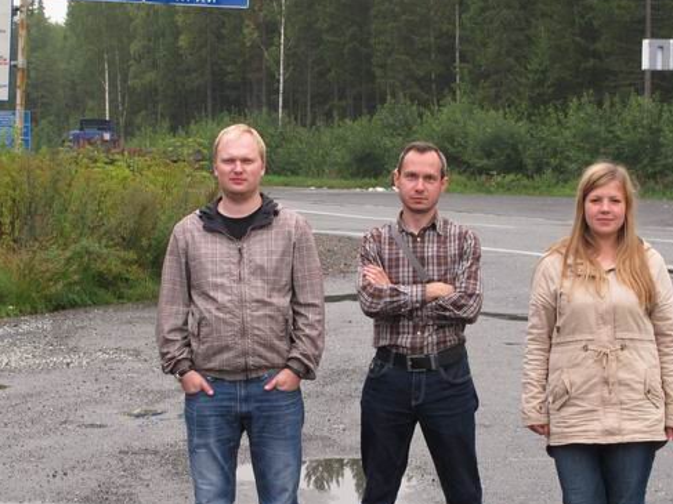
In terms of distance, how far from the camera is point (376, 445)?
5683 millimetres

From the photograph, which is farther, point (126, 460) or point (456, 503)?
point (126, 460)

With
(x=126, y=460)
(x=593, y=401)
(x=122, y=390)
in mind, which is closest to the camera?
(x=593, y=401)

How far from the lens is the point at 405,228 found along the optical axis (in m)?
5.67

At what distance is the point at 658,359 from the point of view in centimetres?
550

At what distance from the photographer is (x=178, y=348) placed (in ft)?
18.5

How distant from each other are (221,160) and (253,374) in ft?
2.53

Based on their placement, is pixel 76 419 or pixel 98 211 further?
pixel 98 211

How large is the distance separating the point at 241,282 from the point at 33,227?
12135 mm

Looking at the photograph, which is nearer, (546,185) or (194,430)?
(194,430)

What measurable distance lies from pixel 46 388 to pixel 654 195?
35.4 m

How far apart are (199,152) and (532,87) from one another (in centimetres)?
5099

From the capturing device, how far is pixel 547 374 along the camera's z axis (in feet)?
18.2

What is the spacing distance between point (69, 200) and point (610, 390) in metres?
13.0

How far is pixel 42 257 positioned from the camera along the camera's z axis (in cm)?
1666

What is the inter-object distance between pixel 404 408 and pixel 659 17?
6368cm

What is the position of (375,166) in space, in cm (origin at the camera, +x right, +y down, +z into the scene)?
(149, -329, 6062)

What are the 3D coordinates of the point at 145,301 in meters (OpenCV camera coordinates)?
(-2.05, 0.54, 17.11)

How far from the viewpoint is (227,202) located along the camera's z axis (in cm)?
575

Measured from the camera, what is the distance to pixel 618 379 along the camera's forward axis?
540 cm

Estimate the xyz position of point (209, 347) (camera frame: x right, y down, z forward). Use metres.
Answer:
(-0.45, 0.34, 5.63)

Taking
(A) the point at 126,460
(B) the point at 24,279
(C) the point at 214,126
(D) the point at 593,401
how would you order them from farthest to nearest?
1. (C) the point at 214,126
2. (B) the point at 24,279
3. (A) the point at 126,460
4. (D) the point at 593,401

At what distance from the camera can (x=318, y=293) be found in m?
5.71
